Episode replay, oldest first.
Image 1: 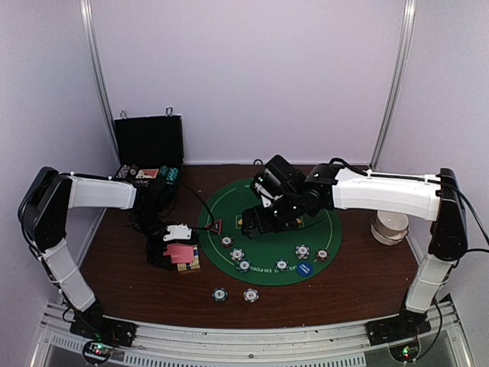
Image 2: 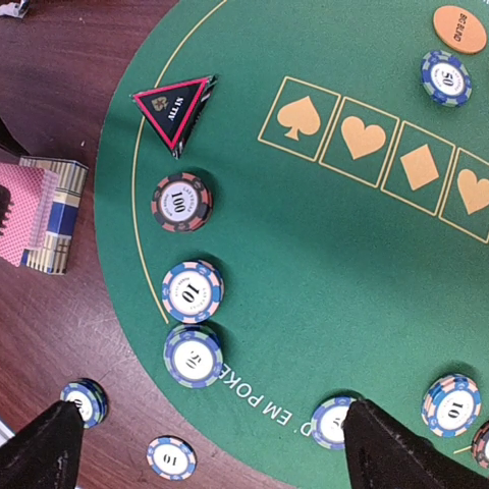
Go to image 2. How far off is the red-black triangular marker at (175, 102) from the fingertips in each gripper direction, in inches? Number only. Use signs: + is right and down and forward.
[-1.0, -3.3, +7.8]

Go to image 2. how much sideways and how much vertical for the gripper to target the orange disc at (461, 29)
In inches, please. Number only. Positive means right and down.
[+7.9, -6.6]

